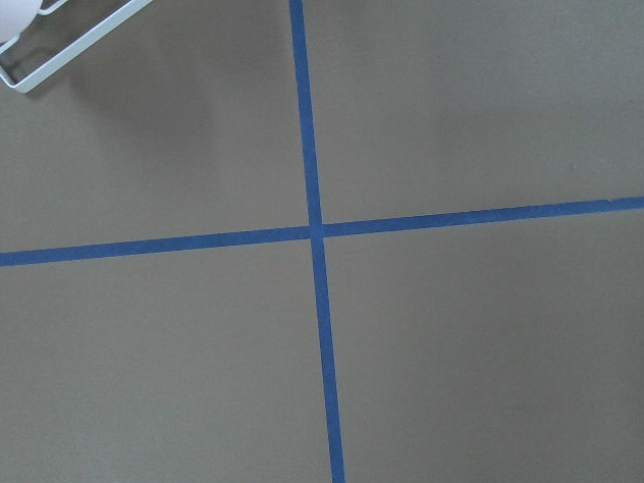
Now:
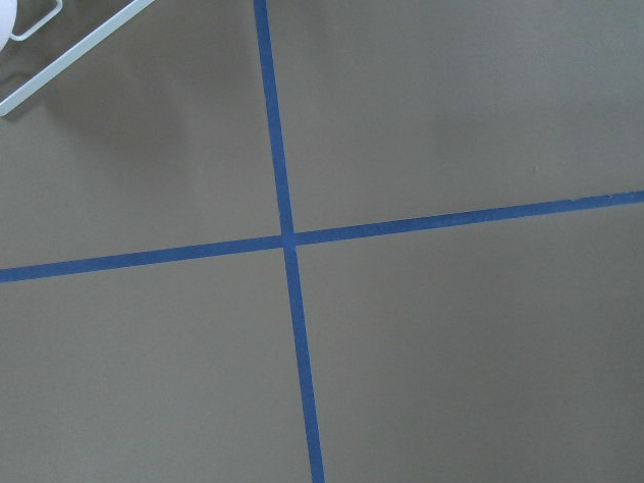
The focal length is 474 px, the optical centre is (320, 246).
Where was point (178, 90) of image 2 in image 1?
[208, 71]
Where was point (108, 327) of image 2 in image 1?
[129, 314]
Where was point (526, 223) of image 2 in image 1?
[561, 222]
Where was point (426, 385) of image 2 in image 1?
[451, 384]
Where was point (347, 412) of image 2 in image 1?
[370, 408]
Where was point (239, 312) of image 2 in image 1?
[264, 303]
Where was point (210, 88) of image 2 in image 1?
[241, 70]
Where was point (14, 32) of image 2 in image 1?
[42, 6]
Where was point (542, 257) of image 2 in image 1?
[576, 257]
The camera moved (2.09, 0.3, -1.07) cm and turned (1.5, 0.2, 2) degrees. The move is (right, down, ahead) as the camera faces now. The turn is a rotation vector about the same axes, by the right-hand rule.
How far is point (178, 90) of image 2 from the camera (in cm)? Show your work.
In image 1: (208, 71)
Lens distortion: small
Without the rotation = (208, 71) rotated by (-1.5, -0.2, -2) degrees = (202, 89)
Parallax in x = 202 − 178 = 24 px
Pixels from centre = 202 − 320 = -118 px
Depth = (focal length × move right − pixels from centre × move ahead) / parallax = (474 × 2.09 − (-118) × (-1.07)) / 24 = (990.66 − 126.26) / 24 = 864.4 / 24 = 36.0 cm
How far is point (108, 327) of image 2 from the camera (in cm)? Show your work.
In image 1: (129, 314)
Lens distortion: small
Without the rotation = (129, 314) rotated by (-1.5, -0.2, -2) degrees = (129, 334)
Parallax in x = 129 − 108 = 21 px
Pixels from centre = 129 − 320 = -191 px
Depth = (focal length × move right − pixels from centre × move ahead) / parallax = (474 × 2.09 − (-191) × (-1.07)) / 21 = (990.66 − 204.37) / 21 = 786.29 / 21 = 37.4 cm
